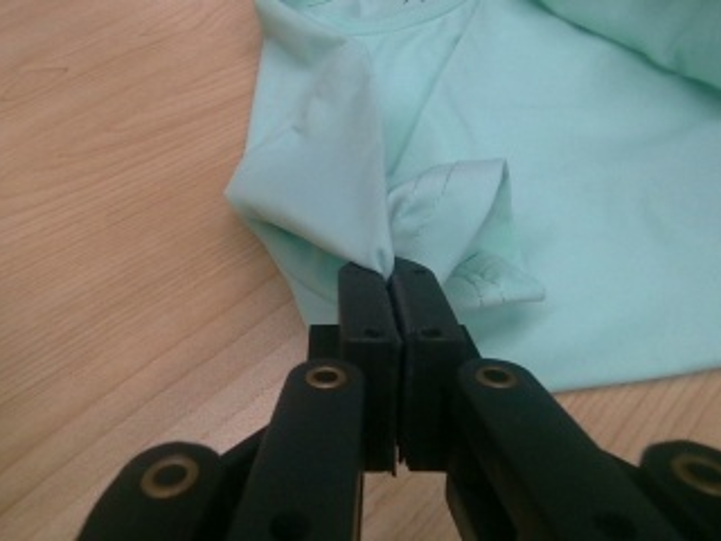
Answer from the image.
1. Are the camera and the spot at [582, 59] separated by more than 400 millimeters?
Nope.
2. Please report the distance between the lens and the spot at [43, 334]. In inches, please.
6.1 inches.
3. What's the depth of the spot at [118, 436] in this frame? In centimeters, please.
14.0 centimeters.
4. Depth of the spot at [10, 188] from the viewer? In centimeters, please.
18.4 centimeters.
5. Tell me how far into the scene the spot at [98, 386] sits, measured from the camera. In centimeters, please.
14.7 centimeters.
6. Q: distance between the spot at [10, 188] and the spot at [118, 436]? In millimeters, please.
114 millimeters.
